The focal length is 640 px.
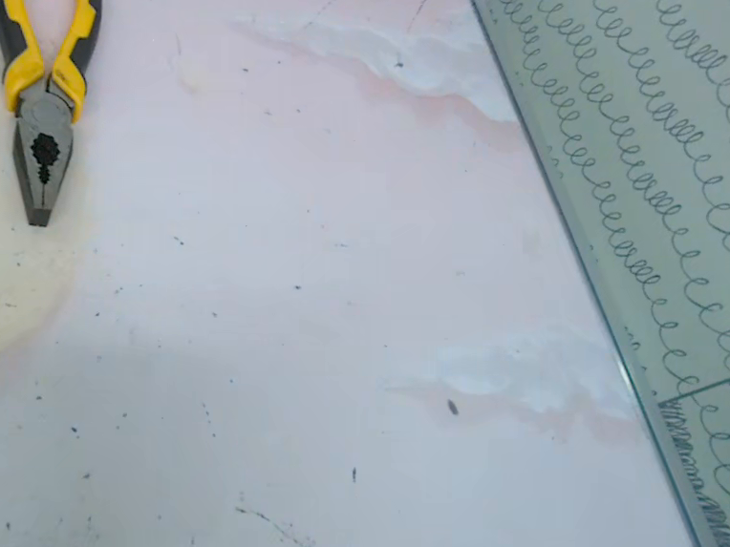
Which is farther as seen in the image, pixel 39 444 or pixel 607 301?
pixel 607 301

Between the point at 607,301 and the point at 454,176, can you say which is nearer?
the point at 454,176

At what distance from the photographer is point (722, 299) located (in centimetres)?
40.6

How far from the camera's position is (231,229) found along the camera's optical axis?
288 mm

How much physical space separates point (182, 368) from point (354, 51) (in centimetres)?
23.9

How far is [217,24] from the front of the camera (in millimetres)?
348

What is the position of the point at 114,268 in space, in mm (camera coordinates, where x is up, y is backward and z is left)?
(1, -243, 98)

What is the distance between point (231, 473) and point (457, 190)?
220 millimetres

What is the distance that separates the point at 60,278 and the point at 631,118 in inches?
14.18

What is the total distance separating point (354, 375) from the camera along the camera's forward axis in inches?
11.49

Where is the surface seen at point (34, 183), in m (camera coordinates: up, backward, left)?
(0.032, -0.223, 0.124)

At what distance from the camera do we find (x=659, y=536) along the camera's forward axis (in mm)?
359

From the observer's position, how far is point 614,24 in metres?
0.477

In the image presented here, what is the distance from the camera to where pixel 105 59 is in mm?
288

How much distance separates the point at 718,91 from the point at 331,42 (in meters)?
0.206

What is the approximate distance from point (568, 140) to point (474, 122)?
70 mm

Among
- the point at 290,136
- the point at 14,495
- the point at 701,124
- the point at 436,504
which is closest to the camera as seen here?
the point at 14,495

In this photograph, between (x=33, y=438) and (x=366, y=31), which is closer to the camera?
(x=33, y=438)

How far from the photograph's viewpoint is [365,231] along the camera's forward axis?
0.338m

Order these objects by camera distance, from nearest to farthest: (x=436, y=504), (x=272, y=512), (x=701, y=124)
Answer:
(x=272, y=512) → (x=436, y=504) → (x=701, y=124)

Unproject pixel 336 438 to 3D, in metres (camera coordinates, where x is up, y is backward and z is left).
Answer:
(-0.061, -0.271, 0.014)

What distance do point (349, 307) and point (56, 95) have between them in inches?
6.20

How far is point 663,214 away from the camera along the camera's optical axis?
0.431 m
